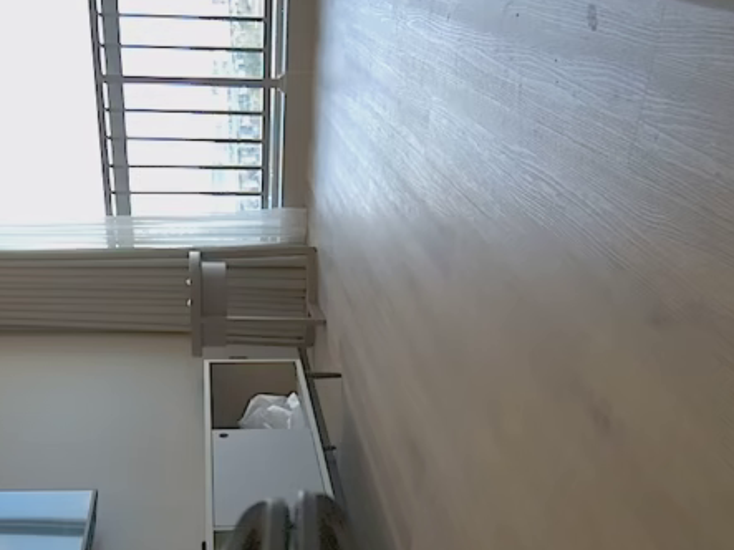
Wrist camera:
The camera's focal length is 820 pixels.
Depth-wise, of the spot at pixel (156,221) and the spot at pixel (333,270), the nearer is the spot at pixel (333,270).
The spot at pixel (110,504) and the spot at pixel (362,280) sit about 3.6 feet from each other.
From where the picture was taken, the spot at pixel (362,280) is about 8.2 feet away.
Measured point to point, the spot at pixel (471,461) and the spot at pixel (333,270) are 5.0 feet apart.
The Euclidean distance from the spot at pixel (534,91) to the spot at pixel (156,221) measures 8.9 feet.
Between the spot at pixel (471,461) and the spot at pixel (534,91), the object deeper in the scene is the spot at pixel (471,461).
